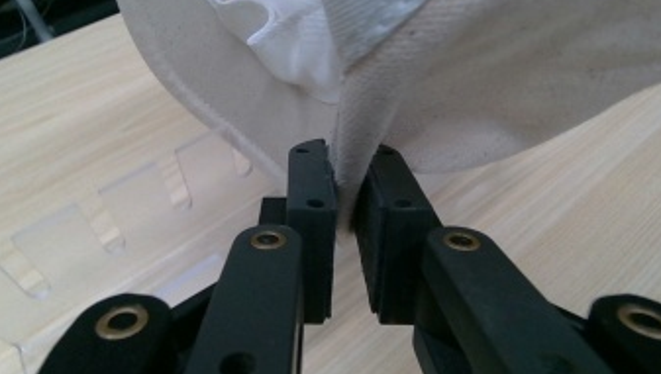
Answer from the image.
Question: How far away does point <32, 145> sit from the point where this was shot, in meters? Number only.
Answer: 0.295

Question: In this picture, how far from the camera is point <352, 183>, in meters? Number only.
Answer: 0.101

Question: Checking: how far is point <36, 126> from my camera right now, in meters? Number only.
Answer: 0.307

